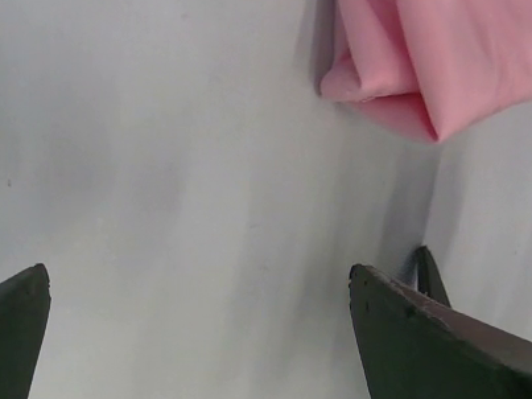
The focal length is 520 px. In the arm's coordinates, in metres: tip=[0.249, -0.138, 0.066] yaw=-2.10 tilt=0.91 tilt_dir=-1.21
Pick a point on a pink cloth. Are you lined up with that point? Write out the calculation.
Pink cloth: at (493, 31)
Where the gripper would land if it went straight down: (100, 237)
Error right in the picture ≈ 0.227 m
Error up in the picture ≈ 0.087 m
Picture right, in the arm's axes = (cos(yaw), sin(yaw)) = (cos(-2.10), sin(-2.10)) = (-0.505, -0.863)
Picture up, in the arm's axes = (-sin(yaw), cos(yaw)) = (0.863, -0.505)
Move = error right × picture right + error up × picture up = 0.227 × (-0.505, -0.863) + 0.087 × (0.863, -0.505) = (-0.040, -0.240) m
New position = tip + move = (0.249, -0.138) + (-0.040, -0.240) = (0.209, -0.378) m
Length of the move = √((-0.040)² + (-0.240)²) = 0.243 m
Lined up (within 0.02 m)? 0.243 ≥ 0.02, so no
